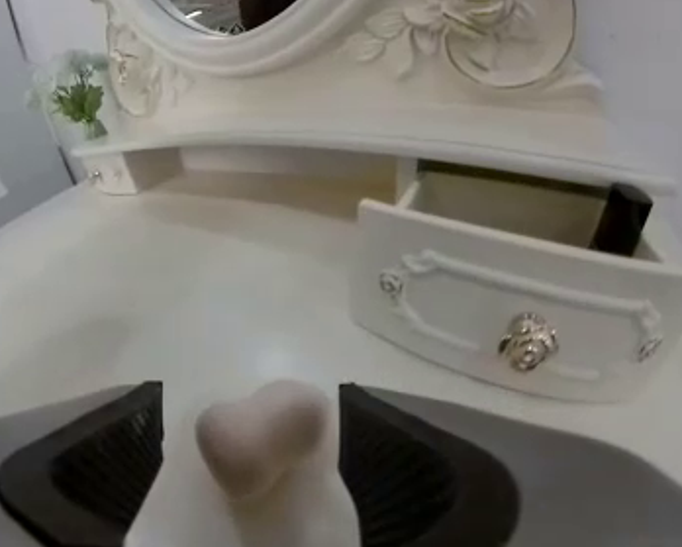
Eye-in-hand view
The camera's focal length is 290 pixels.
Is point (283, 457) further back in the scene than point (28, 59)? No
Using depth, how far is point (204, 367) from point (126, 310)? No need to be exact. 4 inches
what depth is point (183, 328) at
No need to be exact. 7 inches
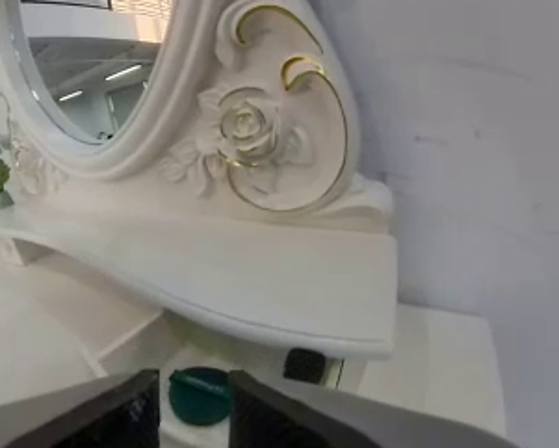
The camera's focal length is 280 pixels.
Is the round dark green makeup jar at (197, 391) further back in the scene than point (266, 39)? No
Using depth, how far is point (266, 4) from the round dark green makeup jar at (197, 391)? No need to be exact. 12 inches
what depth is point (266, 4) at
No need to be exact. 7 inches
